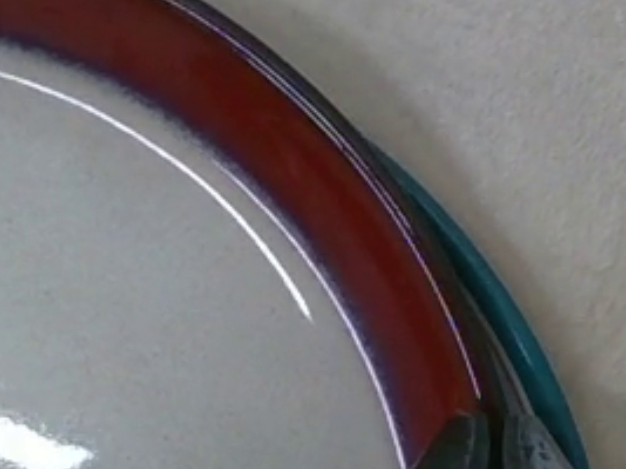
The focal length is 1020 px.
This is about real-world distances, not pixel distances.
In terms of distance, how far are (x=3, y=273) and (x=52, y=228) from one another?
1.2 cm

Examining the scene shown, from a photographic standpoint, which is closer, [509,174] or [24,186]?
[509,174]

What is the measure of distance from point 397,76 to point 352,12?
0.047ft

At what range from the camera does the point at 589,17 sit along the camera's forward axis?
0.16 meters

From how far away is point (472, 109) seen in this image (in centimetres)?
17.3

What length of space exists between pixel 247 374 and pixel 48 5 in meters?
0.07

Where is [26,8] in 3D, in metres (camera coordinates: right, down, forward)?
(-0.047, -0.039, 0.182)

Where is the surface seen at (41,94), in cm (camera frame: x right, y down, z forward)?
(-4.6, -2.5, 18.9)

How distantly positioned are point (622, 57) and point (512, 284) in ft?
0.14

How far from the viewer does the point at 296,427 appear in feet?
0.58

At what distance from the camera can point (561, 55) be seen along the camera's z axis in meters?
0.17

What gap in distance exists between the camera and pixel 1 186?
192mm

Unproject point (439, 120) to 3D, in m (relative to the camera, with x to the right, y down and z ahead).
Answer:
(0.022, -0.020, 0.175)

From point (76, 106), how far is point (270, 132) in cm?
4.0

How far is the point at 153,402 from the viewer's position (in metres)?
0.18

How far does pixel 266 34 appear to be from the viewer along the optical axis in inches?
7.36

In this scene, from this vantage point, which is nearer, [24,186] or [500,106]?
[500,106]

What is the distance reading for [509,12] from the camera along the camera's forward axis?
0.17 metres

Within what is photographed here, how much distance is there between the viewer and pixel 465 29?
173 millimetres

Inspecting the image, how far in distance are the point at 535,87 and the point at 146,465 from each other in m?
0.09
